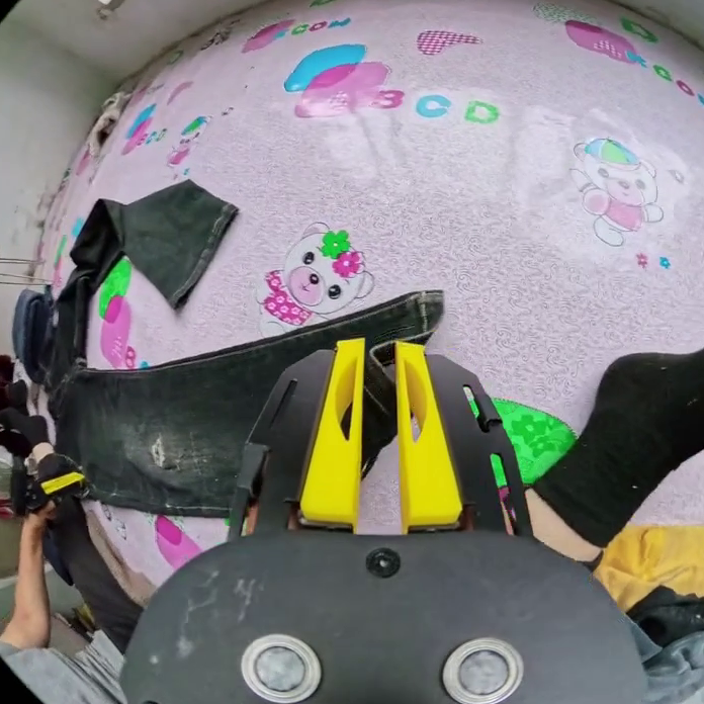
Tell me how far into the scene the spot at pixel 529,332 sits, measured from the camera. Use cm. 38.8 cm
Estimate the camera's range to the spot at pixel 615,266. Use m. 0.337 m
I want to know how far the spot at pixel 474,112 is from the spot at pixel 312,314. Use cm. 53.0 cm
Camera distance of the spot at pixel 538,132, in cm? 37.9 cm
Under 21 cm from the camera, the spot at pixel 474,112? No
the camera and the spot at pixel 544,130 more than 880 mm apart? No
